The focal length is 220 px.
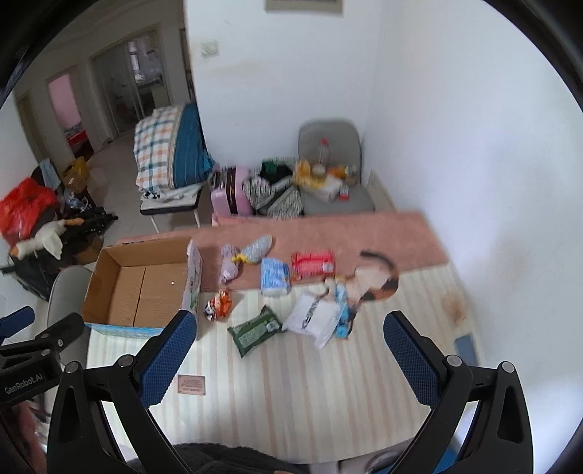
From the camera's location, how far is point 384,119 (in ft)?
3.051

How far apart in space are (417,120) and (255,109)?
83.0 cm

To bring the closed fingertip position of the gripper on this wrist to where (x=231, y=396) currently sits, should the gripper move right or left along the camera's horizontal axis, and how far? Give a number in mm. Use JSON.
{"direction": "left", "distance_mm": 129}

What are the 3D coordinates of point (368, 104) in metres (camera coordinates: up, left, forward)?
(0.819, -0.459, 1.043)

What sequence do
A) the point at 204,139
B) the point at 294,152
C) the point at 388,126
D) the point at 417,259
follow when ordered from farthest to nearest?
the point at 294,152 → the point at 204,139 → the point at 388,126 → the point at 417,259

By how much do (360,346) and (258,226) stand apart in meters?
0.461

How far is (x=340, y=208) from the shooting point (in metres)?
1.173

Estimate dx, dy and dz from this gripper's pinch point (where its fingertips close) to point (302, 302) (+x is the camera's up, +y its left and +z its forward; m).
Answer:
(-0.091, -0.030, 0.383)

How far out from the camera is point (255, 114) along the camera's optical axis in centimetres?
108.6

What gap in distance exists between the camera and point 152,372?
64mm

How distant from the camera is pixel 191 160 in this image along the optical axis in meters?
1.140

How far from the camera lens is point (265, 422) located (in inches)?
14.73

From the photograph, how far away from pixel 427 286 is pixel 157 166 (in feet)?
4.741

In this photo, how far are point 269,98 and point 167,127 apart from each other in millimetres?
641

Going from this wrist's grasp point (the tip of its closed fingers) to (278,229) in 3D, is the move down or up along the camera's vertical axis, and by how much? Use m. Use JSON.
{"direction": "up", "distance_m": 0.090}

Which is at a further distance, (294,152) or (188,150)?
(294,152)

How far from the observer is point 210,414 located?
37.6cm

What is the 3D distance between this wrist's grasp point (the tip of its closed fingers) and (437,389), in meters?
0.092

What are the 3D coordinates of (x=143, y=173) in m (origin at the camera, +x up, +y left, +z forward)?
(0.456, 0.899, 1.123)

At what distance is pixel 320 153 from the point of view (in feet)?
4.017

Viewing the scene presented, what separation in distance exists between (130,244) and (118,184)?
2.412 metres

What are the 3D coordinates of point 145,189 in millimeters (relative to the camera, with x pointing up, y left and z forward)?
(361, 890, 1161)

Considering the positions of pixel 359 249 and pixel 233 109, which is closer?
pixel 359 249

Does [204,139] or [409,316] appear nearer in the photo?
[409,316]

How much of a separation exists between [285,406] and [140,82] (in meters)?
4.708

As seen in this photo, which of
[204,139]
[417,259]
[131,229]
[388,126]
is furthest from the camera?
[131,229]

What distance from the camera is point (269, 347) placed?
0.483 metres
